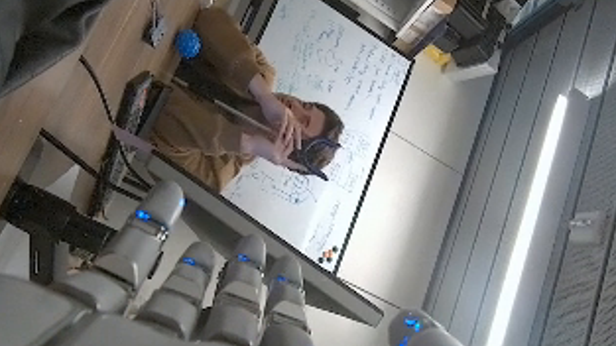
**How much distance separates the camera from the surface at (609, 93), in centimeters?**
The surface at (609, 93) sits about 194.8 cm away.

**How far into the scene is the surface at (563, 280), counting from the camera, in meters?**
Its depth is about 1.698 m.

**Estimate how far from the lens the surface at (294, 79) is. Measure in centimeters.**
Around 217.5 cm.

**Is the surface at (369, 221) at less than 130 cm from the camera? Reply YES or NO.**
NO

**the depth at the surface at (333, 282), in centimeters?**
Maybe 58.4 cm.

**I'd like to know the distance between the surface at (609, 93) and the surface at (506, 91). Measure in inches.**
Looks like 29.2 in.

